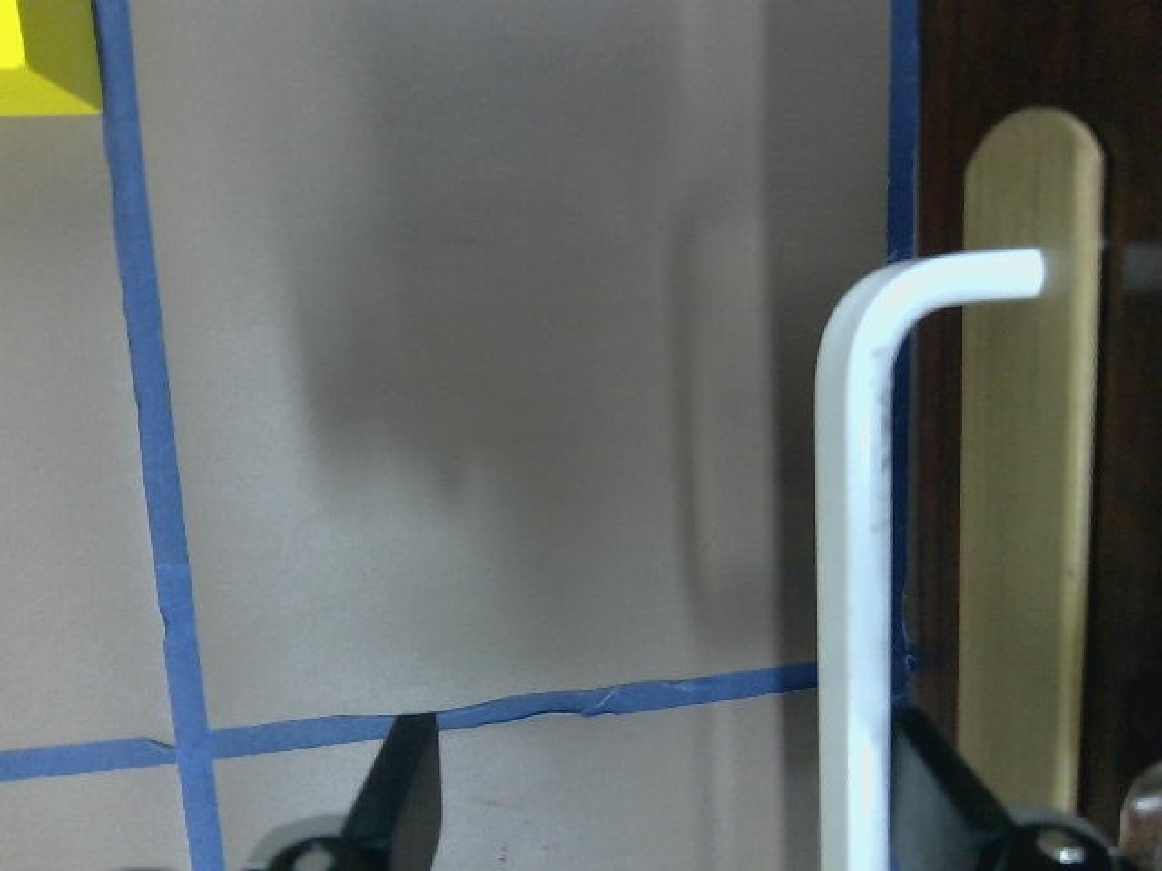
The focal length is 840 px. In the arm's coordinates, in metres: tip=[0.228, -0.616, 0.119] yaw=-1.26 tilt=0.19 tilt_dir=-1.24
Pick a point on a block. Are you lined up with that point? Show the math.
Block: at (49, 73)
Going straight down, the gripper lands at: (555, 572)
Gap right in the image ≈ -0.126 m
Gap up in the image ≈ 0.143 m
Image right, in the arm's axes = (cos(yaw), sin(yaw)) = (cos(-1.26), sin(-1.26)) = (0.306, -0.952)
Image up, in the arm's axes = (-sin(yaw), cos(yaw)) = (0.952, 0.306)
Move = gap right × image right + gap up × image up = -0.126 × (0.306, -0.952) + 0.143 × (0.952, 0.306) = (0.098, 0.164) m
New position = tip + move = (0.228, -0.616) + (0.098, 0.164) = (0.326, -0.452) m
Distance to move = √(0.098² + 0.164²) = 0.191 m
Lined up (within 0.02 m)? 0.191 ≥ 0.02, so no
